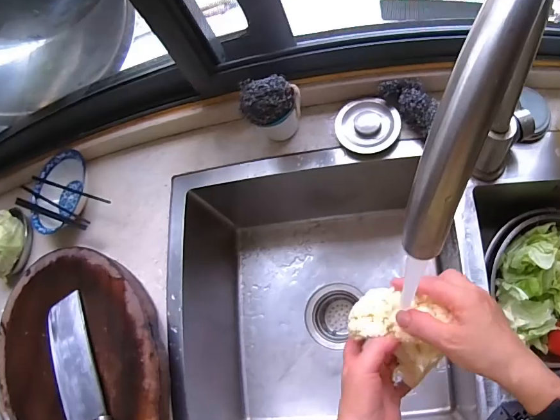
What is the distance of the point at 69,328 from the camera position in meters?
0.50

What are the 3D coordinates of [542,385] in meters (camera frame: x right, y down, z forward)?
(0.205, 0.138, 0.239)

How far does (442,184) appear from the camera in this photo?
0.517 ft

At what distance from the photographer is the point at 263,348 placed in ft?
2.11

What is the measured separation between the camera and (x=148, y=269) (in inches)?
21.66

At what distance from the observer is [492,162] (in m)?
0.44

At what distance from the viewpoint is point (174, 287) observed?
0.53m

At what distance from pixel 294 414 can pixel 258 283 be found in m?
0.23

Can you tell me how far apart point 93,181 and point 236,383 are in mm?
421

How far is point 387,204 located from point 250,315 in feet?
1.02

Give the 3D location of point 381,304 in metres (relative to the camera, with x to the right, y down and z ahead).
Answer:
(0.095, 0.090, 0.357)

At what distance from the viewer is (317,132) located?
0.53 m

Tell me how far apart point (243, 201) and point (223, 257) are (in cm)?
11.0

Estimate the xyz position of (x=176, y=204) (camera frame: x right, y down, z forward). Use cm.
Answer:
(-15.3, -1.1, 57.2)

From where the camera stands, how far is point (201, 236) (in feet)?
1.96

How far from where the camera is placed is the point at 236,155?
0.57 m

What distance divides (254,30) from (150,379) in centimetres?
46.1
